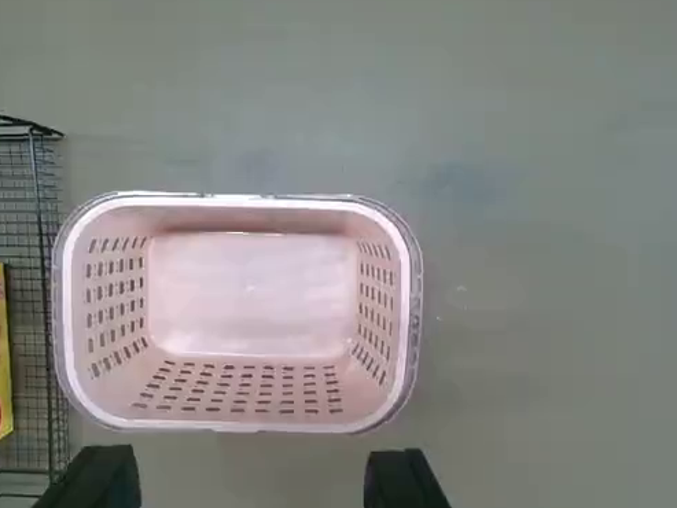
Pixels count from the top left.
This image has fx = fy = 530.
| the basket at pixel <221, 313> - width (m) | 0.20 |
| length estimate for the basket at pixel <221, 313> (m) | 0.30 |
